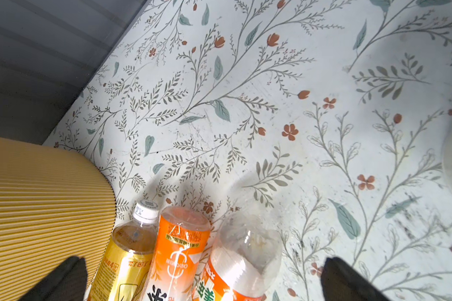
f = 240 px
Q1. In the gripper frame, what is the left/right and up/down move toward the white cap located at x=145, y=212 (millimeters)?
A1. 68 mm left, 128 mm down.

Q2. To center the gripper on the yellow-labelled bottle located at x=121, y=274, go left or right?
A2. Left.

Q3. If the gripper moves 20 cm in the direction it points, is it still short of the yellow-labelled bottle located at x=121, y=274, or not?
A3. No.

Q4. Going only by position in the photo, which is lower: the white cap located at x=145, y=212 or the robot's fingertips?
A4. The robot's fingertips.

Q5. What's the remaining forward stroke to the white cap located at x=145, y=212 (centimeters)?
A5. 16.2 cm.

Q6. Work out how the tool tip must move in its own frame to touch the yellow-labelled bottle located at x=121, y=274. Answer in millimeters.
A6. 92 mm left, 174 mm down, 119 mm forward.

